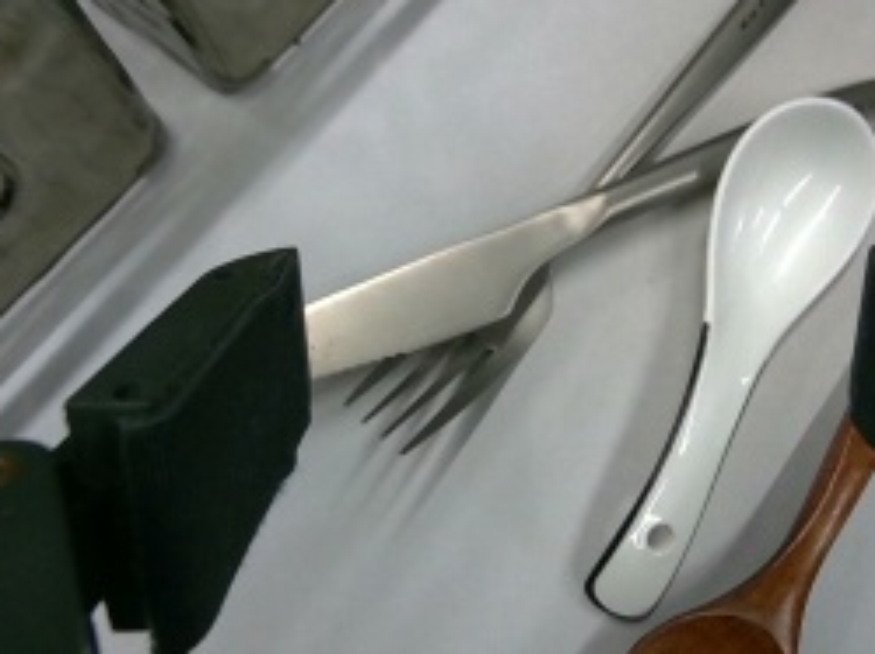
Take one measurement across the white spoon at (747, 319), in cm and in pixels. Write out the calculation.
True span ≈ 13.4 cm
Edge pixels: (629, 616), (834, 103)
Span in the image = √((834 - 629)² + (616 - 103)²) = 552 px
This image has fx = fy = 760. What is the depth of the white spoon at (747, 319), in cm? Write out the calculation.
Depth = focal length · true span / span in the image = 760 · 13.4 / 552 = 18.4 cm
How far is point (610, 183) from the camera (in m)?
0.20
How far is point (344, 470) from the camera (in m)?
0.18
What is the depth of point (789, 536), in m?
0.18
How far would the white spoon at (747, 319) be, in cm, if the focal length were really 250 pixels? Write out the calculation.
Depth = focal length · true span / span in the image = 250 · 13.4 / 552 = 6.1 cm
